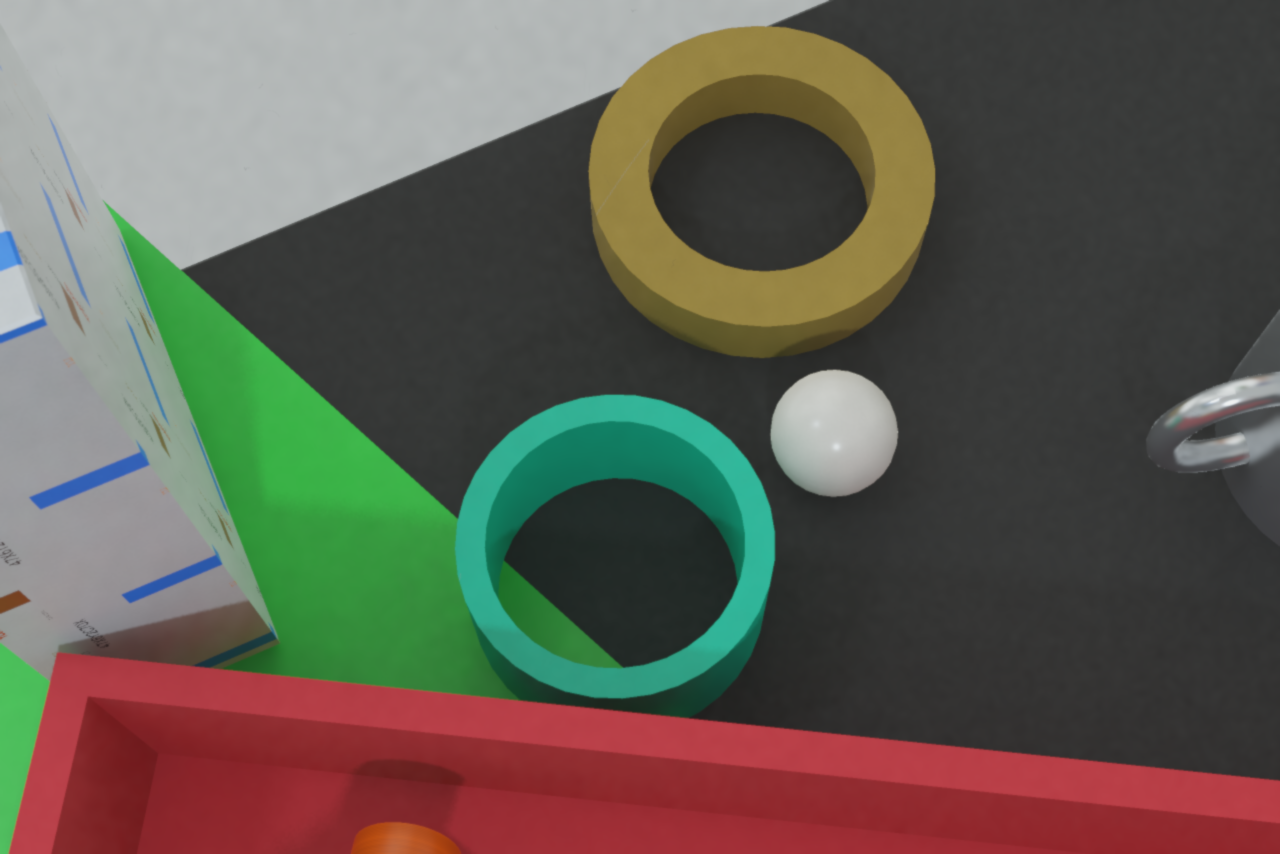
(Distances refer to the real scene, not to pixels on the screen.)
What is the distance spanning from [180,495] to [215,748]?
0.106 meters

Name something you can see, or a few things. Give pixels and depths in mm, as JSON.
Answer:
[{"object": "ball", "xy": [834, 433], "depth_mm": 535}]

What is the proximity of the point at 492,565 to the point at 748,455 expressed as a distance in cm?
9.5

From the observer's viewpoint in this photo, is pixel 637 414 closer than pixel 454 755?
No

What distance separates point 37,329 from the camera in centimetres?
33.8

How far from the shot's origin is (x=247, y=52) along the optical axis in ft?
4.563

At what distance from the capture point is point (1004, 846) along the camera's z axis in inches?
20.52

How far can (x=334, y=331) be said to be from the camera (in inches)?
23.29

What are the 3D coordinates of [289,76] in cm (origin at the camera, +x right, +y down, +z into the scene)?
(-27.6, -27.6, 138.2)

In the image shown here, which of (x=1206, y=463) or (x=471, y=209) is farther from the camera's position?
(x=471, y=209)

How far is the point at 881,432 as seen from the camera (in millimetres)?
539

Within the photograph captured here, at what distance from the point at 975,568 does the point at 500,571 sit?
0.151 meters

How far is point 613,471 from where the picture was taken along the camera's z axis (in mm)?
565

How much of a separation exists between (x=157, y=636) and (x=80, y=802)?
5.2cm

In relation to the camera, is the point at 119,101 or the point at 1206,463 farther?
the point at 119,101

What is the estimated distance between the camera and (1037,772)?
458mm

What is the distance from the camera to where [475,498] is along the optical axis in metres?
0.517

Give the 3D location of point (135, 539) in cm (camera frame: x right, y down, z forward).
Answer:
(-12.6, 2.8, 43.8)
